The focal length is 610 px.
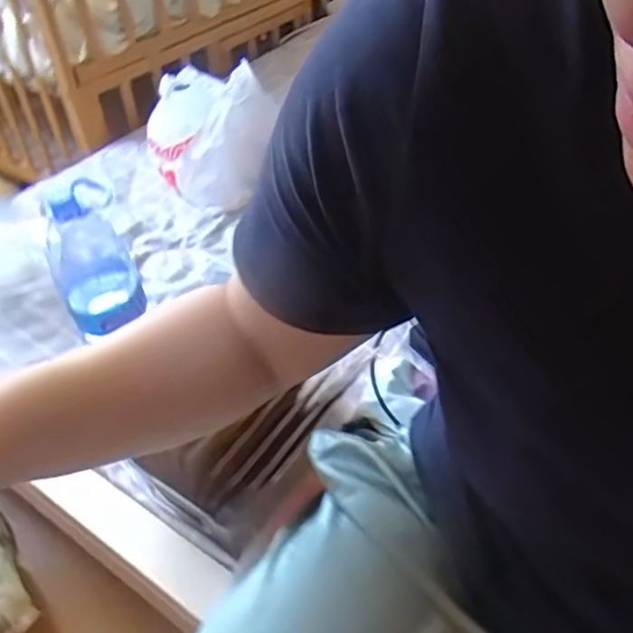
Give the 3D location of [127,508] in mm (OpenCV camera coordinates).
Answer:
(-199, 202, 638)

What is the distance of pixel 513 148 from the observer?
0.765 feet

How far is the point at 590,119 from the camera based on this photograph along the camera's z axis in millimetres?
225

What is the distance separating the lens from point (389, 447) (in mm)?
558

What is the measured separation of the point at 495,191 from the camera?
9.54 inches

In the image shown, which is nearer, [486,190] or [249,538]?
[486,190]

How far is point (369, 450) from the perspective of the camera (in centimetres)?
51.5

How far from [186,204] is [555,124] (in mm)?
890

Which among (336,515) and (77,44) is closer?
(336,515)

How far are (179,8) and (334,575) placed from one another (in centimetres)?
126.6

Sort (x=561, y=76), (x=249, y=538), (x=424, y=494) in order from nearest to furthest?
(x=561, y=76) → (x=424, y=494) → (x=249, y=538)

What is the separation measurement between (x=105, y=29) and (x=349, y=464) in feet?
3.53

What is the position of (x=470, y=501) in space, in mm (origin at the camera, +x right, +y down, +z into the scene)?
(116, 140, 457)

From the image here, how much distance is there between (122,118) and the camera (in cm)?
136.9

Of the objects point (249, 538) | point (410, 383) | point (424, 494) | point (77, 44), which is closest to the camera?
point (424, 494)

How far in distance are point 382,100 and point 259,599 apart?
37.6 cm

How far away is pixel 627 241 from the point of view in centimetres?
23.4

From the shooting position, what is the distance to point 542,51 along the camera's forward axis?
0.712 ft

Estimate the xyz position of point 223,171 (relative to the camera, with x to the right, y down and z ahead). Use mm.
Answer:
(-158, -248, 1034)

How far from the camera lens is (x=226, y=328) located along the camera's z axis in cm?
41.7

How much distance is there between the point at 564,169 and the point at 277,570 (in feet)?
1.21

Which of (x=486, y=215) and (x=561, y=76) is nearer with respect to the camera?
(x=561, y=76)

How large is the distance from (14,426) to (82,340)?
0.61 meters
